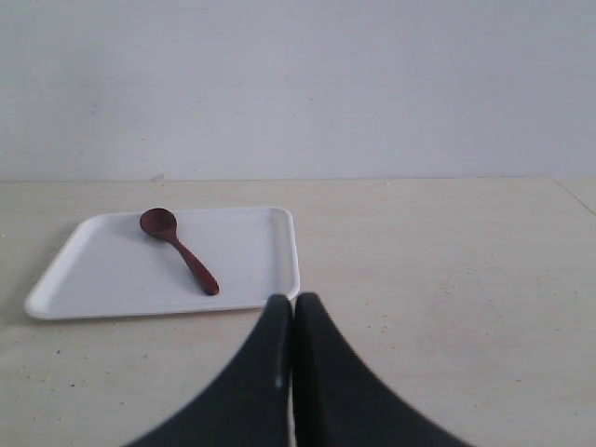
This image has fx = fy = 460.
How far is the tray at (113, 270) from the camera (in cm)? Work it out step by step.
Real size ≈ 26.0 cm
Opposite edges: (48, 269), (296, 254)
Size in the image = √((296 - 48)² + (269 - 254)²) = 248 px
Distance = focal length · real size / size in the image = 460 · 26.0 / 248 = 48.2 cm
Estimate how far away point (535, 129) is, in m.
0.659
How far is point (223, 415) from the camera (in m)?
0.066
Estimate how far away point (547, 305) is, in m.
0.436
